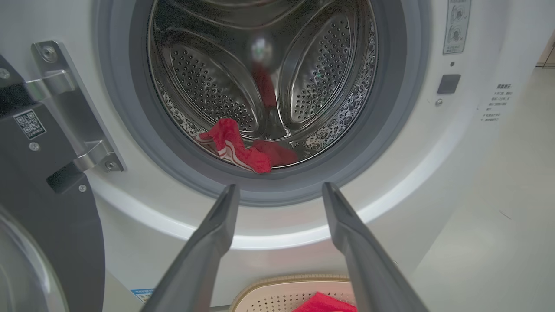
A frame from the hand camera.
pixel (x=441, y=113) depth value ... 24.6 centimetres
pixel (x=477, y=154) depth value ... 26.2 centimetres
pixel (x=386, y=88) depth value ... 26.4 centimetres
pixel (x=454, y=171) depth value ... 28.0 centimetres
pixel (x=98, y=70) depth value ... 20.0 centimetres
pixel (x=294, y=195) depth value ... 32.4 centimetres
